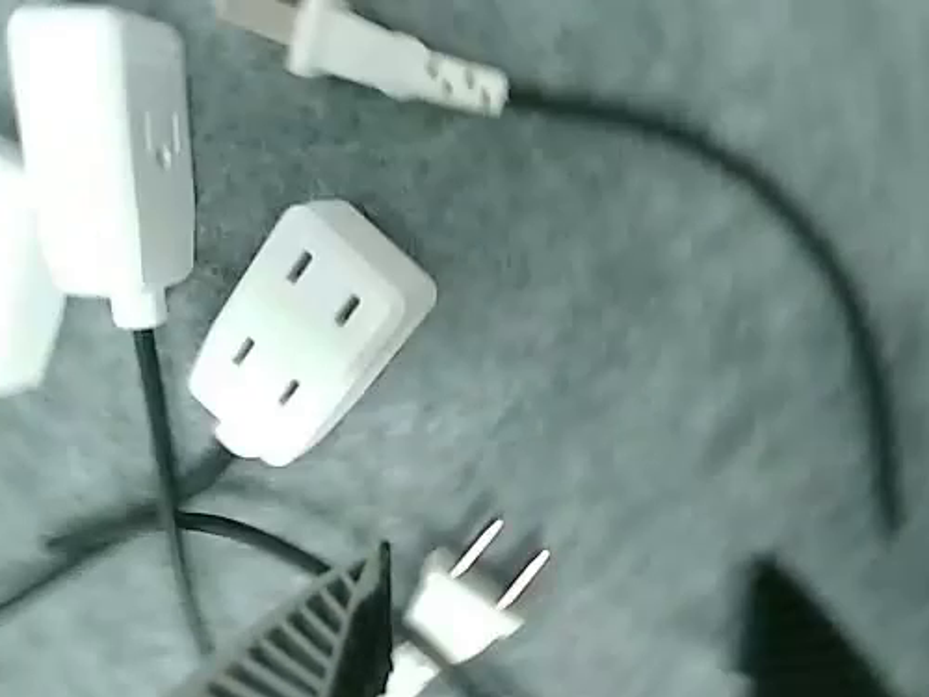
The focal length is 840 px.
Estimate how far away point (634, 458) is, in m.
0.166
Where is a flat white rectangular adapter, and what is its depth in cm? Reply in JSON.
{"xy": [99, 151], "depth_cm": 14.8}
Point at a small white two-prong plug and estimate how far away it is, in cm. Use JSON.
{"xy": [456, 610], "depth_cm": 17.7}
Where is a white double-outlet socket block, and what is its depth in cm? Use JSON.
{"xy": [307, 333], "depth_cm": 15.1}
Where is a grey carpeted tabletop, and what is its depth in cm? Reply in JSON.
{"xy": [688, 372], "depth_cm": 15.8}
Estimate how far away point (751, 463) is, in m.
0.164
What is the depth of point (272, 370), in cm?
15.5
